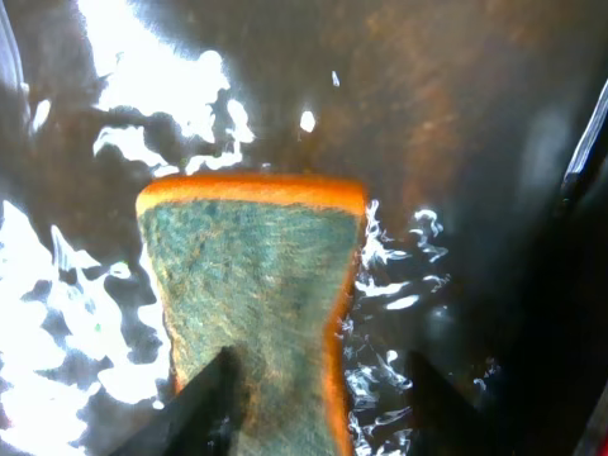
Is distance camera to the spot at (428, 400) smaller than 0.2 metres?
yes

Is distance camera to the spot at (55, 152) smaller than 0.07 metres?
no

Is distance camera to the spot at (602, 179) smaller than 0.042 metres?
no

Is distance camera to the spot at (601, 25) smaller than 0.05 metres?
no

Is distance camera to the spot at (527, 107) smaller than 0.27 metres?
yes

Is distance camera to the spot at (299, 131) smaller than 0.16 metres?
yes

At what distance from the camera does the spot at (587, 161) appear? No need to be exact. Reply in plain English.
I'd say 0.11 metres.

